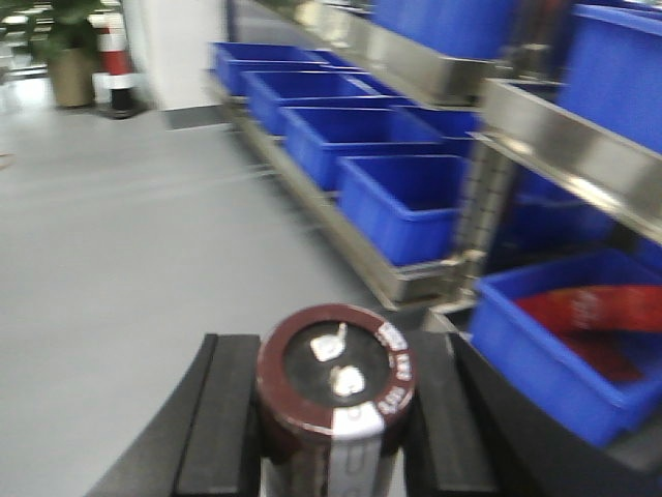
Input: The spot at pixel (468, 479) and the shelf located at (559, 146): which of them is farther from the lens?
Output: The shelf located at (559, 146).
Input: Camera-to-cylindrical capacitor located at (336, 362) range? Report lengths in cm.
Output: 10.4 centimetres.
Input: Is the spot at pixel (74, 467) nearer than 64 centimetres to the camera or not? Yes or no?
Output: No.
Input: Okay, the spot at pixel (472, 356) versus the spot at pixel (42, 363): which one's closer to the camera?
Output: The spot at pixel (472, 356).
